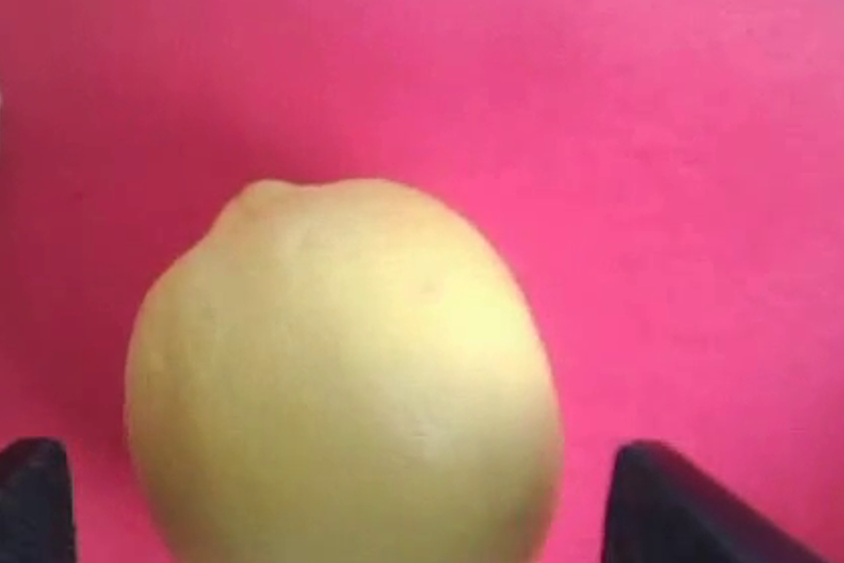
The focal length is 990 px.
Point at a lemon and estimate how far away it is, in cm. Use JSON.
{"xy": [340, 397], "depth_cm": 10.8}
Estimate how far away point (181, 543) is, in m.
0.119
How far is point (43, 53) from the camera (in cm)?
15.7
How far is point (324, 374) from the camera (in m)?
0.108
